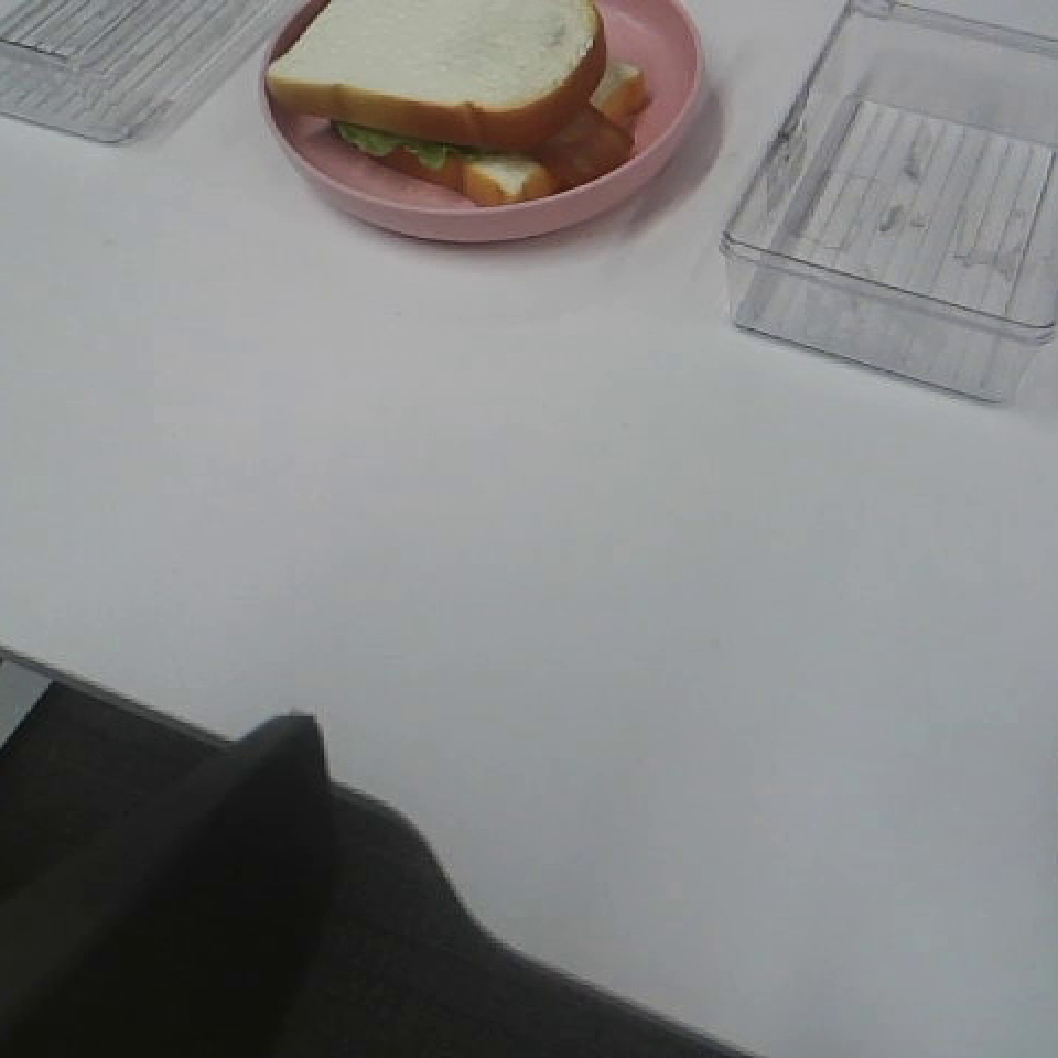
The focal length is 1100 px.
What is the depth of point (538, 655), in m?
0.378
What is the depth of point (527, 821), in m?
0.345
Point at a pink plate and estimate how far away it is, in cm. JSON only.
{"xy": [651, 34], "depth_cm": 55.9}
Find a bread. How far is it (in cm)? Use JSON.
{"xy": [494, 76], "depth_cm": 47.2}
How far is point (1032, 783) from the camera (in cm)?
35.7
